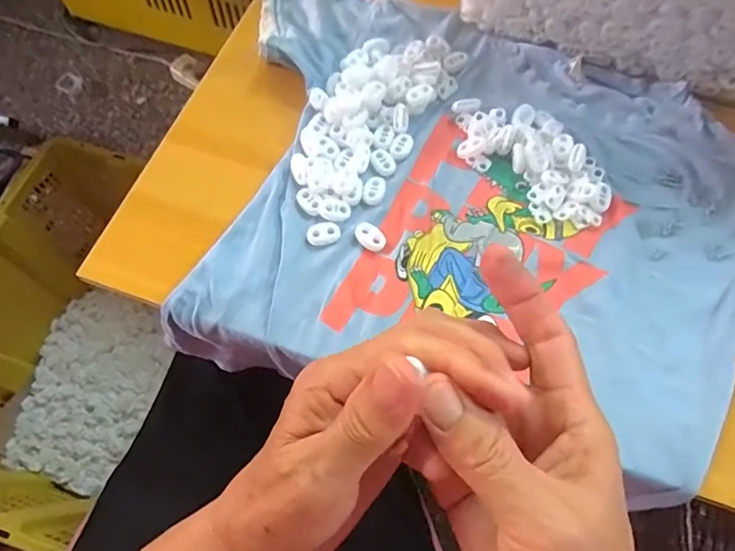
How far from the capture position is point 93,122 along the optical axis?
1.052m

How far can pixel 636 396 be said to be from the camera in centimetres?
31.9

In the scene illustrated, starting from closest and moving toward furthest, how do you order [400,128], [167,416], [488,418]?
[488,418]
[400,128]
[167,416]

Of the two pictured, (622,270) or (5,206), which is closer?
(622,270)

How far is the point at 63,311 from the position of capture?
82.9cm

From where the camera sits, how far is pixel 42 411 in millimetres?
782

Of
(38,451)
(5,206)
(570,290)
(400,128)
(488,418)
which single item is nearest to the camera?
(488,418)

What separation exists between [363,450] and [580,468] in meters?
0.081

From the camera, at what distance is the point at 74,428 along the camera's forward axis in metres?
0.772

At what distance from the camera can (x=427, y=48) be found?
16.47 inches

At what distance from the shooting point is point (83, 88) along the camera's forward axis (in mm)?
1053

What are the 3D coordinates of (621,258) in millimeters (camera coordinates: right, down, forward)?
(173, -12, 352)

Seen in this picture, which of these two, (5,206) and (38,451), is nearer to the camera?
(5,206)

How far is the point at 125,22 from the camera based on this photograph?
44.46 inches

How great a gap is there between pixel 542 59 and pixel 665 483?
1.054ft

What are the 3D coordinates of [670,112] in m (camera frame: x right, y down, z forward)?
(0.234, -0.125, 0.398)

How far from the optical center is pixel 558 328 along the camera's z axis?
0.703 ft

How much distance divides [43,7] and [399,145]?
1.123 metres

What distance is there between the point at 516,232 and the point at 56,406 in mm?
745

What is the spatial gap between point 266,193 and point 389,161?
3.63 inches

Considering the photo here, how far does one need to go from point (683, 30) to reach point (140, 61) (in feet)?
3.482

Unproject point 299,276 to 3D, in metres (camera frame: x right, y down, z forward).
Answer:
(-0.045, 0.001, 0.342)

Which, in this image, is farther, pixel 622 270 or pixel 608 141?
pixel 608 141
